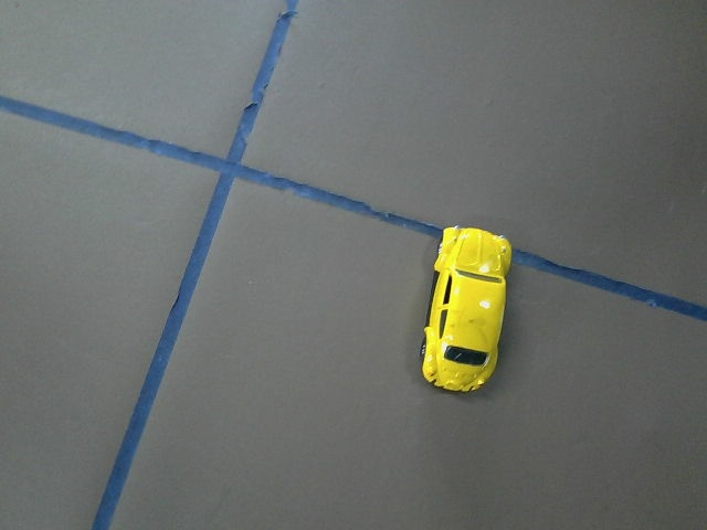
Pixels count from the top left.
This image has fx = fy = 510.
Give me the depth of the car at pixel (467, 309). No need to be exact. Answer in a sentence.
Seen from the camera, the car at pixel (467, 309) lies at a depth of 311mm.
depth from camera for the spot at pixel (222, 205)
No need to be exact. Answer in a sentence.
The distance from the camera to the spot at pixel (222, 205) is 351mm.
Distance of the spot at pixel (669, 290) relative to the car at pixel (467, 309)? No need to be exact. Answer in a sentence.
The vector from the car at pixel (467, 309) to the spot at pixel (669, 290) has a length of 165mm.
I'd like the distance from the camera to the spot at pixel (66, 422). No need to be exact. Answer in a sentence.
The spot at pixel (66, 422) lies at roughly 315mm from the camera.
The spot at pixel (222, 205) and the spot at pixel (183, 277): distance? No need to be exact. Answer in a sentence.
A string stretched from the spot at pixel (222, 205) to the spot at pixel (183, 277) would measure 55mm.
